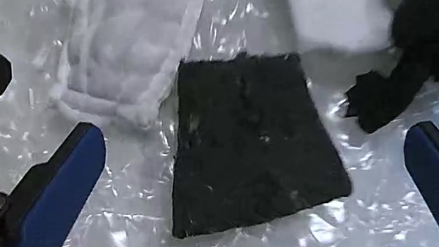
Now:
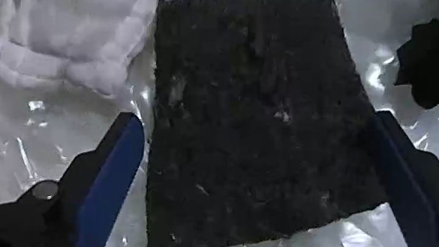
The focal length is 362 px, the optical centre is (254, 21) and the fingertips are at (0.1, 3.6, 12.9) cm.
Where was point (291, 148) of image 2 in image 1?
[271, 160]
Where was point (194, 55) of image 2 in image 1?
[204, 99]
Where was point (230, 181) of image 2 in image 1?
[230, 184]
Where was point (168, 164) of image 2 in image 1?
[188, 172]
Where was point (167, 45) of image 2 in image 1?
[185, 93]
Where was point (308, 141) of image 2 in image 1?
[282, 155]
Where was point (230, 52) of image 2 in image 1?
[228, 97]
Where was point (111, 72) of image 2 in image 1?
[147, 111]
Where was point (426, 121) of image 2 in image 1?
[371, 143]
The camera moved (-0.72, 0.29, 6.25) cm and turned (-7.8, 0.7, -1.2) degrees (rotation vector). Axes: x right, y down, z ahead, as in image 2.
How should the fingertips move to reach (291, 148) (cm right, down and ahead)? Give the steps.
In image 1: (271, 160)
Lens distortion: too large to triangulate
Depth by eye ≈ 11.4 cm
Right of the camera ≈ 1.2 cm
Down from the camera ≈ 4.2 cm
Offset = (right, down, depth) - fingertips = (1.2, 4.2, 11.4) - (0.1, 3.6, 12.9) = (1.1, 0.6, -1.5) cm
Between the fingers? yes
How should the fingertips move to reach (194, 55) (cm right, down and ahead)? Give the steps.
In image 1: (204, 99)
Lens distortion: small
With the camera's turn undone = (204, 99) rotated by (7.8, -0.7, 1.2) degrees = (199, 48)
Parallax in y = 48 - 55 = -7 px, too small to triangulate
Depth by eye ≈ 12.5 cm
Right of the camera = (x - centre x) × depth / focal length = (194 - 254) × 12.5 / 362 = -2.1 cm
Down from the camera = (y - centre y) × depth / focal length = (55 - 21) × 12.5 / 362 = 1.2 cm
Offset = (right, down, depth) - fingertips = (-2.1, 1.2, 12.5) - (0.1, 3.6, 12.9) = (-2.2, -2.4, -0.4) cm
Between the fingers? no
